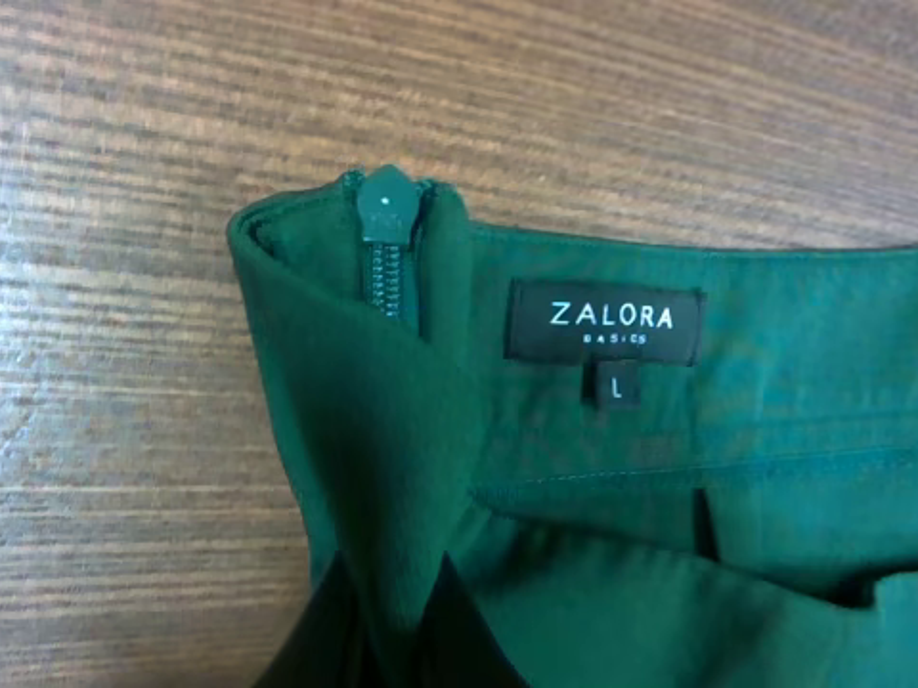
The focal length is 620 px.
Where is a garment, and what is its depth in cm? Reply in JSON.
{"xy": [733, 532], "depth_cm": 14.0}
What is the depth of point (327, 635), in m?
0.063
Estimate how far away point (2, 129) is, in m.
0.094
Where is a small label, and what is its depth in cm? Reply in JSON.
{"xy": [576, 322], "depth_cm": 12.3}
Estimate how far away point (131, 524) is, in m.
0.098
